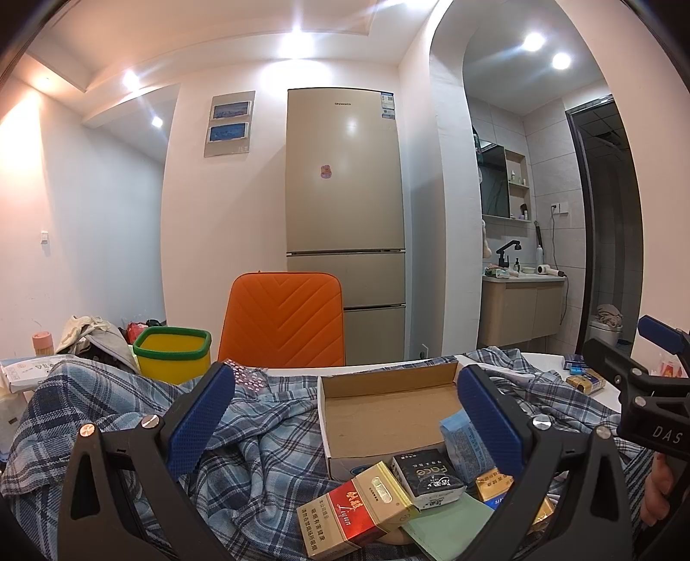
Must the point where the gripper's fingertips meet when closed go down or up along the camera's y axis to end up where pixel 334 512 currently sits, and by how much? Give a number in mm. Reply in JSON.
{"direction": "down", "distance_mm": 137}

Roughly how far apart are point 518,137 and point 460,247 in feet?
5.014

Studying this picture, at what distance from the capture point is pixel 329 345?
66.0 centimetres

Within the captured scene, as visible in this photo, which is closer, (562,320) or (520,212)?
(562,320)

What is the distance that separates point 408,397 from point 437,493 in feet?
0.771

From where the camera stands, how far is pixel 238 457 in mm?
230

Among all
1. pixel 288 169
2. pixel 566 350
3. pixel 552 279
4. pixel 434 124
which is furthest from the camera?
pixel 566 350

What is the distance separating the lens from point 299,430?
0.311 m

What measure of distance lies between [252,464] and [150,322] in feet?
9.921

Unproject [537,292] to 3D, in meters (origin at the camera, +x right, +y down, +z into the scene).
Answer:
(1.231, 0.030, 1.357)

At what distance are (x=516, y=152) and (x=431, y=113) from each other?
106.5 centimetres

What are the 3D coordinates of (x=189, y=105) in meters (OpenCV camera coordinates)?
(-1.129, -1.335, 1.340)

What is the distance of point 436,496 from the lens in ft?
0.501

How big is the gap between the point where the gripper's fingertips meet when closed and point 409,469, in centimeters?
14.6

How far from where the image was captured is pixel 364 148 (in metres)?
1.073

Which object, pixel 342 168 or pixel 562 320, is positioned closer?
pixel 342 168

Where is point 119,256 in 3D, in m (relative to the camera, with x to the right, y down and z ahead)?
(-2.550, -0.353, 2.183)

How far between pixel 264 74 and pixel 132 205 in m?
2.245

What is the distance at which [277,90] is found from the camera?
1418 millimetres

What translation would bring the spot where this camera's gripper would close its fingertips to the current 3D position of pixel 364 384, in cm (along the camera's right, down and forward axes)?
(3.2, 11.7, 26.6)

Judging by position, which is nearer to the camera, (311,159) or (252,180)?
(311,159)

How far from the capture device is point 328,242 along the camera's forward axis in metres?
1.102

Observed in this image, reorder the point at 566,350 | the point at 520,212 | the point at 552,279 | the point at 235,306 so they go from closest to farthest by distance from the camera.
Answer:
the point at 235,306 < the point at 552,279 < the point at 566,350 < the point at 520,212

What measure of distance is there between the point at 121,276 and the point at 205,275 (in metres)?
1.803

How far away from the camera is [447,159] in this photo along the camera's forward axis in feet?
3.955

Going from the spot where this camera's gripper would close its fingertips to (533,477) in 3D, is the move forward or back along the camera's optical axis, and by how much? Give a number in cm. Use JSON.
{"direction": "back", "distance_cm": 9.2}

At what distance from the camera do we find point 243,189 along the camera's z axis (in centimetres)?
149.4
